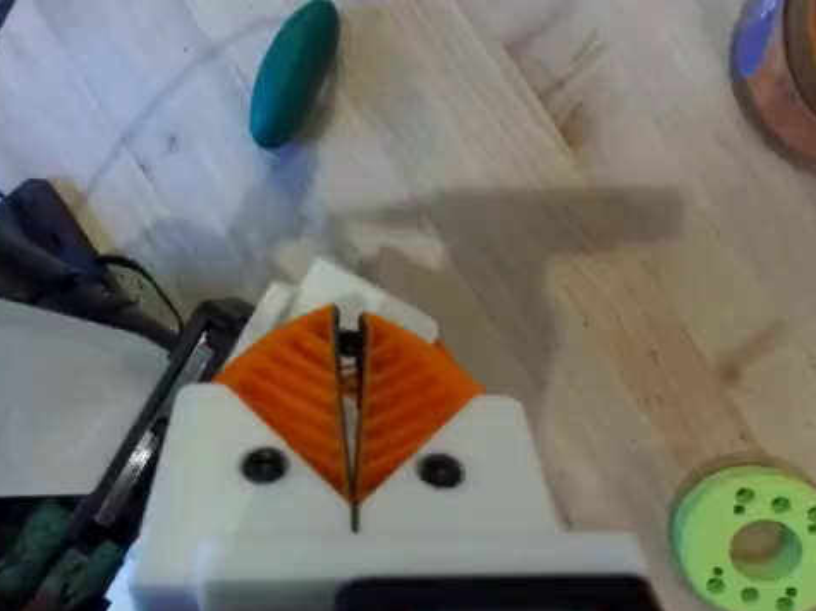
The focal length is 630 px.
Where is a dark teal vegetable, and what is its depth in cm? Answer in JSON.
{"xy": [298, 59], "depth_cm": 36.1}
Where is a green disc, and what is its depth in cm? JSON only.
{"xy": [775, 584], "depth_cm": 35.8}
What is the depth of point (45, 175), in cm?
42.7
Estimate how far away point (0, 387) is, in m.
0.171
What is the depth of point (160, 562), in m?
0.101
